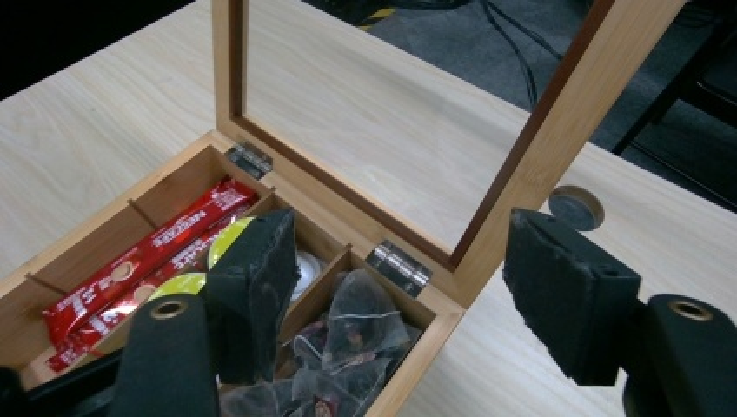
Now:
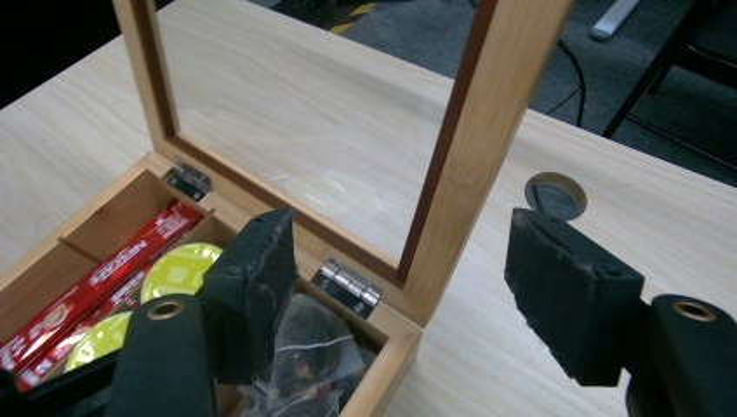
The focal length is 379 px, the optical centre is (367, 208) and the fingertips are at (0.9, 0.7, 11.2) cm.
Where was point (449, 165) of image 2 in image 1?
[523, 164]
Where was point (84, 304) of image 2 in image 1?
[148, 263]
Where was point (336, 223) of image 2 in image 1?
[391, 209]
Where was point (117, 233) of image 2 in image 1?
[174, 202]
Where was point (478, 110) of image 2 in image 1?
[561, 119]
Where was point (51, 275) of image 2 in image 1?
[117, 234]
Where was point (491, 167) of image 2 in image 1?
[561, 169]
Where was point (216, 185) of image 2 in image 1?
[278, 165]
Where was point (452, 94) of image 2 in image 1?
[539, 104]
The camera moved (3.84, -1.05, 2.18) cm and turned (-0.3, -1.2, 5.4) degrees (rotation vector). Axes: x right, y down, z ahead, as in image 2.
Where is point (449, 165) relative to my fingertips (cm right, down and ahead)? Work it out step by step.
In image 1: (523, 164)
Lens distortion: small
Corrected for the turn = (523, 164) rotated by (0.3, 1.2, -5.4) degrees = (527, 147)
Shift in x = 527 - 449 = 78 px
Pixels from centre = 527 - 367 = 160 px
Depth = (focal length × move right - pixels from centre × move ahead) / shift = (379 × 3.84 - 160 × 2.18) / 78 = (1455.36 - 348.8) / 78 = 1106.56 / 78 = 14.2 cm
Right of the camera = (x - centre x) × depth / focal length = (449 - 367) × 14.2 / 379 = 3.1 cm
Down from the camera = (y - centre y) × depth / focal length = (165 - 208) × 14.2 / 379 = -1.6 cm
Offset = (right, down, depth) - fingertips = (3.1, -1.6, 14.2) - (0.9, 0.7, 11.2) = (2.2, -2.3, 3.0) cm
Between the fingers? no
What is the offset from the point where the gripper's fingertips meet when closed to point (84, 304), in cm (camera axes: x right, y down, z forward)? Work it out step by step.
In image 1: (148, 263)
Lens distortion: small
Corrected for the turn = (148, 263) rotated by (0.3, 1.2, -5.4) degrees = (165, 280)
Shift in x = 165 - 84 = 81 px
Pixels from centre = 165 - 367 = -202 px
Depth = (focal length × move right - pixels from centre × move ahead) / shift = (379 × 3.84 - (-202) × 2.18) / 81 = (1455.36 - (-440.36)) / 81 = 1895.72 / 81 = 23.4 cm
Right of the camera ≈ -17.7 cm
Down from the camera ≈ 6.1 cm
Offset = (right, down, depth) - fingertips = (-17.7, 6.1, 23.4) - (0.9, 0.7, 11.2) = (-18.6, 5.4, 12.2) cm
Between the fingers? no
